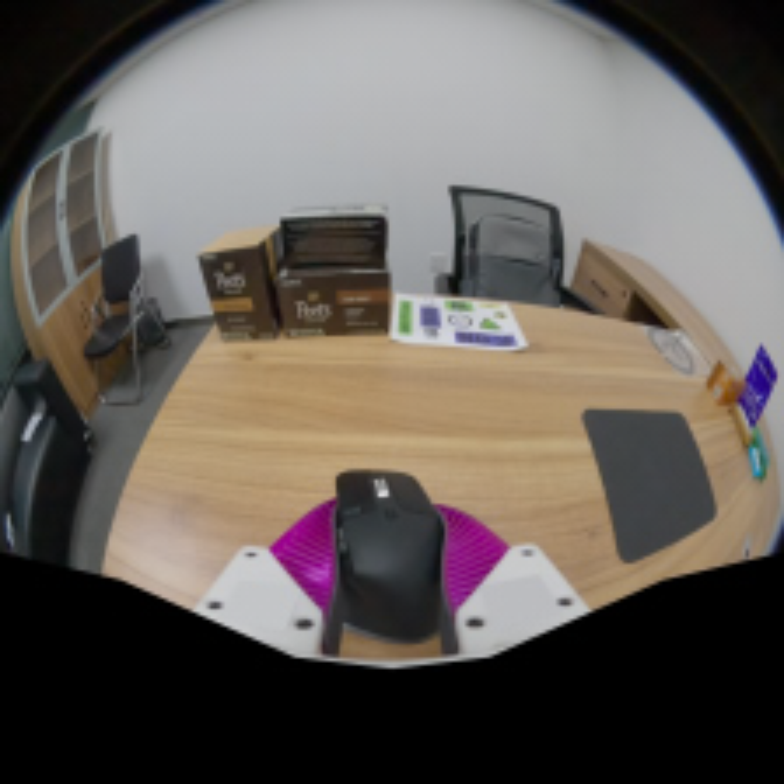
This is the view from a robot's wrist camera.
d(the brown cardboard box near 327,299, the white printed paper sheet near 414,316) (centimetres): 14.6
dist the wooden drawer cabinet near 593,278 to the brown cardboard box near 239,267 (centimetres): 133.3
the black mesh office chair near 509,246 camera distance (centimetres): 79.2
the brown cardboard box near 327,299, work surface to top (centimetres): 9.5
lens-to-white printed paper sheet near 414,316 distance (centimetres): 46.4
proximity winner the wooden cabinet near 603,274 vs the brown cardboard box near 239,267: brown cardboard box
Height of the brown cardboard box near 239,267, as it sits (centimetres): 14.9
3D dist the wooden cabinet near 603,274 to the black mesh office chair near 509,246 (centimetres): 55.9
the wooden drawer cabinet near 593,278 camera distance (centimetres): 105.5
